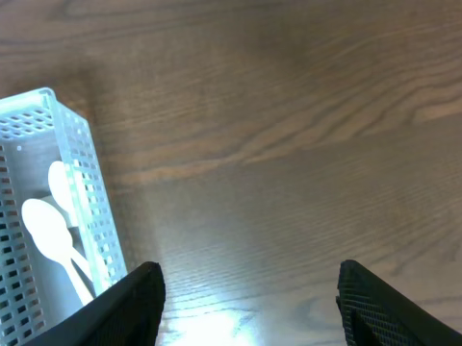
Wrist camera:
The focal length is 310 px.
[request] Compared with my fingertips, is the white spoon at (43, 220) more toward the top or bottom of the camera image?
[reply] The white spoon at (43, 220) is closer to the top edge than the fingertips.
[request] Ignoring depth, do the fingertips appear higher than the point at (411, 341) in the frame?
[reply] Yes.
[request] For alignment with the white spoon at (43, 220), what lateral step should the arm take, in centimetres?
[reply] About 23.8 centimetres left.
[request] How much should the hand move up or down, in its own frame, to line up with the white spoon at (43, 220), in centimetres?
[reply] It's 13.2 centimetres down in the gripper's frame.
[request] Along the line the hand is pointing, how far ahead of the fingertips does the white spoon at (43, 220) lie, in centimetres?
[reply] The white spoon at (43, 220) is 23.3 centimetres ahead.
